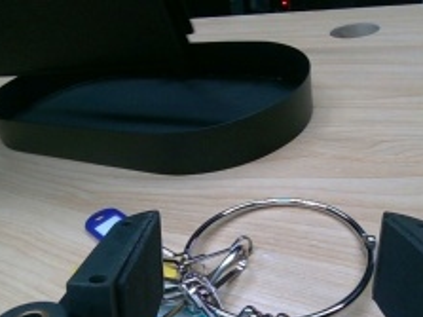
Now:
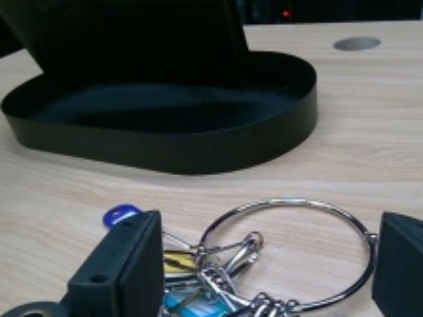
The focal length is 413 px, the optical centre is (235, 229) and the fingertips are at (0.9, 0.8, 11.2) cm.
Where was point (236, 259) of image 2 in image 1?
[223, 266]
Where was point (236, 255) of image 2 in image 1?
[223, 262]
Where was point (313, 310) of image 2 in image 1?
out of view
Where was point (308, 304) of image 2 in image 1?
out of view
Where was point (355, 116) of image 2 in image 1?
[352, 107]
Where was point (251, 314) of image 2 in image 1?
out of view
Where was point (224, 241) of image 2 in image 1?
[211, 247]
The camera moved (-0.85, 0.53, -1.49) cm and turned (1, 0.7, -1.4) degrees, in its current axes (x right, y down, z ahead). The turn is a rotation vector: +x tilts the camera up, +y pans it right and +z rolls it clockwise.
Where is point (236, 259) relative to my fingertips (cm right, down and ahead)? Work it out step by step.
In image 1: (223, 266)
Lens distortion: small
Corrected for the turn = (223, 266) rotated by (-1, -0.7, 1.4) degrees = (217, 273)
Parallax in x = 217 - 236 = -19 px
Pixels from centre = 217 - 235 = -18 px
Depth = (focal length * move right - pixels from centre * move ahead) / parallax = (413 * (-0.85) - (-18) * (-1.49)) / (-19) = (-351.05 - 26.82) / (-19) = -377.87 / (-19) = 19.9 cm
Right of the camera = (x - centre x) * depth / focal length = (236 - 235) * 19.9 / 413 = 0.0 cm
Down from the camera = (y - centre y) * depth / focal length = (259 - 229) * 19.9 / 413 = 1.4 cm
Offset = (right, down, depth) - fingertips = (0.0, 1.4, 19.9) - (0.9, 0.8, 11.2) = (-0.9, 0.6, 8.7) cm
Is that point where the fingertips would close? no
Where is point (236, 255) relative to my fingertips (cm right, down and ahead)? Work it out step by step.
In image 1: (223, 262)
Lens distortion: small
Corrected for the turn = (223, 262) rotated by (-1, -0.7, 1.4) degrees = (217, 269)
Parallax in x = 217 - 236 = -19 px
Pixels from centre = 217 - 235 = -18 px
Depth = (focal length * move right - pixels from centre * move ahead) / parallax = (413 * (-0.85) - (-18) * (-1.49)) / (-19) = (-351.05 - 26.82) / (-19) = -377.87 / (-19) = 19.9 cm
Right of the camera = (x - centre x) * depth / focal length = (236 - 235) * 19.9 / 413 = 0.0 cm
Down from the camera = (y - centre y) * depth / focal length = (255 - 229) * 19.9 / 413 = 1.3 cm
Offset = (right, down, depth) - fingertips = (0.0, 1.3, 19.9) - (0.9, 0.8, 11.2) = (-0.9, 0.5, 8.7) cm
Is that point where the fingertips would close? no
